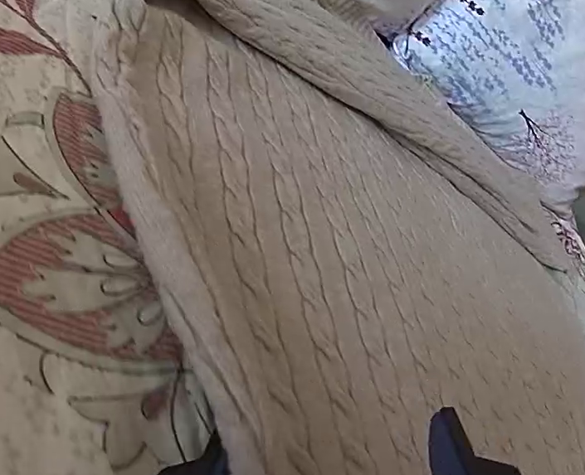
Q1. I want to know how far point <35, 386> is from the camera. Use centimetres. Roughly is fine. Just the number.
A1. 10

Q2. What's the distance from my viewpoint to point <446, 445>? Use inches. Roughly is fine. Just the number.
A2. 4

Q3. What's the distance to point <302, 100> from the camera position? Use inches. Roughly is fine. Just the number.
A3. 11

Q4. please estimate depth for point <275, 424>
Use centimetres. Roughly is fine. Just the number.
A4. 13

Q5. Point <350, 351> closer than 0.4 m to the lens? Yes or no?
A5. yes

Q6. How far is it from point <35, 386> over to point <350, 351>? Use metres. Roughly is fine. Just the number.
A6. 0.11

